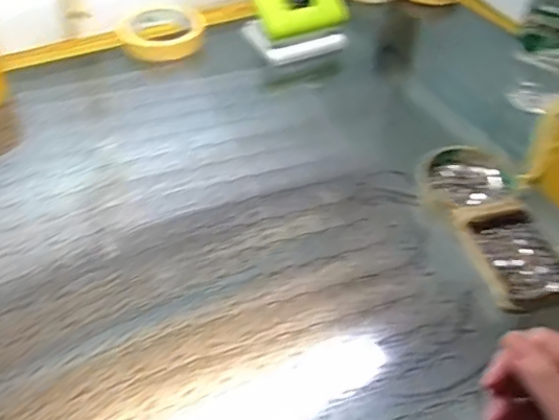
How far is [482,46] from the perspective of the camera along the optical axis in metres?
0.864

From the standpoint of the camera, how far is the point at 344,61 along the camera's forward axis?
1.060 meters

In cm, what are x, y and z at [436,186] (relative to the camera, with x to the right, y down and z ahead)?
(13.9, -2.1, 53.5)

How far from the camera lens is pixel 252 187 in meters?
0.542

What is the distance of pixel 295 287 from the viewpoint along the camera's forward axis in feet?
1.538

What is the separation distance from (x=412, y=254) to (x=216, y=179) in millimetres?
186

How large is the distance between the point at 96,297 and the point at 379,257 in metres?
0.220

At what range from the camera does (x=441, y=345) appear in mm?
434

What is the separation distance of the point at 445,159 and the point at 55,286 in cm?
35.4

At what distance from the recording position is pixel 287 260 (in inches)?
19.16

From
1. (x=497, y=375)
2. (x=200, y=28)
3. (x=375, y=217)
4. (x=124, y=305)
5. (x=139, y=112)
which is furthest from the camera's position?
(x=200, y=28)

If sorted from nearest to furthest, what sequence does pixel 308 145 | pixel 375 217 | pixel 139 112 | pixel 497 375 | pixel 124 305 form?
pixel 497 375 < pixel 124 305 < pixel 375 217 < pixel 308 145 < pixel 139 112

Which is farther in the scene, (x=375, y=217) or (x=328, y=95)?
(x=328, y=95)

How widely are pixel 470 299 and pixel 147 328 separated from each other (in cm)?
24.3

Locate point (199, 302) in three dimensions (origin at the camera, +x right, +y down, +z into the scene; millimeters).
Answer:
(-60, 69, 459)

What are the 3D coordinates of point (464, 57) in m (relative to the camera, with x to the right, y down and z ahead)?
(0.279, -0.230, 0.903)

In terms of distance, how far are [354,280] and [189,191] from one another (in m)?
0.169

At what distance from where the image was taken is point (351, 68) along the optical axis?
3.481 feet

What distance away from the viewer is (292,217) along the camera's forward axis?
519 millimetres

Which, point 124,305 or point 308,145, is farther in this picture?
point 308,145

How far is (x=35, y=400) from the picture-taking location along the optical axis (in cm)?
40.3

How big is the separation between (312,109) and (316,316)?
24.6cm
